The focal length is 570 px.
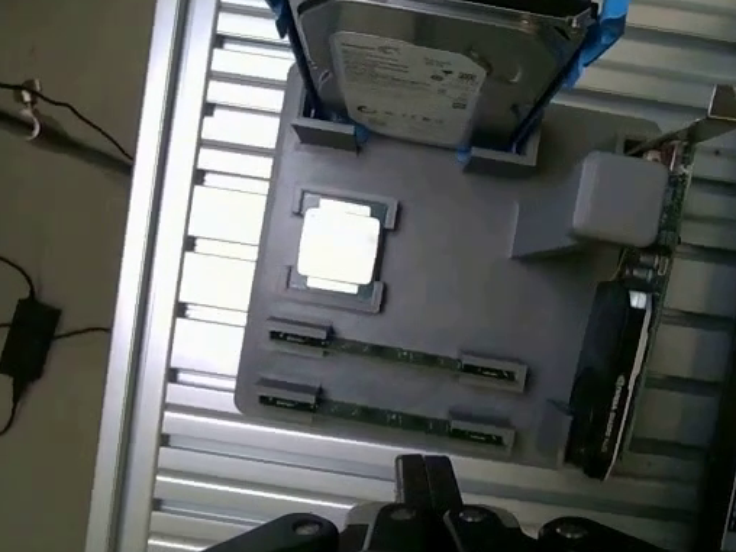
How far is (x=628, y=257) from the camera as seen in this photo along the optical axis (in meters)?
0.27

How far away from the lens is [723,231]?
0.33 meters

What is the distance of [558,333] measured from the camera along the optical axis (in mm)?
322

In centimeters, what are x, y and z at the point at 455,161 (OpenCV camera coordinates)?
(5.0, -6.5, 32.7)

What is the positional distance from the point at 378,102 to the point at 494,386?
158 millimetres

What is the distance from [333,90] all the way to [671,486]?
0.967ft

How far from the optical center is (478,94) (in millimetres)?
241

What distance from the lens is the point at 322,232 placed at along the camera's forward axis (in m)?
0.32

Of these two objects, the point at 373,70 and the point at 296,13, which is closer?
the point at 296,13

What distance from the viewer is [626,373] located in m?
0.25

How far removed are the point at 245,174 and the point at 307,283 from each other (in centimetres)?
7.8

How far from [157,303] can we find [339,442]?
13.7 centimetres

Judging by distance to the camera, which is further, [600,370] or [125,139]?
[125,139]

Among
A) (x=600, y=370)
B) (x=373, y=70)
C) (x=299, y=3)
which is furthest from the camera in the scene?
(x=600, y=370)

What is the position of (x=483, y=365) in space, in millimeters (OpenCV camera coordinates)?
(62, 48, 304)

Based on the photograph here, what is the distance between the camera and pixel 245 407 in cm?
33.2

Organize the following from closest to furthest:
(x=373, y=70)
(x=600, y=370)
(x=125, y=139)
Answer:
(x=373, y=70) < (x=600, y=370) < (x=125, y=139)

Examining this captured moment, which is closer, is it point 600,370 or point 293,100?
point 600,370

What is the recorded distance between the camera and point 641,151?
0.888 ft

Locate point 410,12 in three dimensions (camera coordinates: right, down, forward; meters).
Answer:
(0.014, -0.084, 0.187)

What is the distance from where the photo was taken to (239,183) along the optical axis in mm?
343

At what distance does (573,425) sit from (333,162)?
0.630 feet

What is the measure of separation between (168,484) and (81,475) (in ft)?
3.40
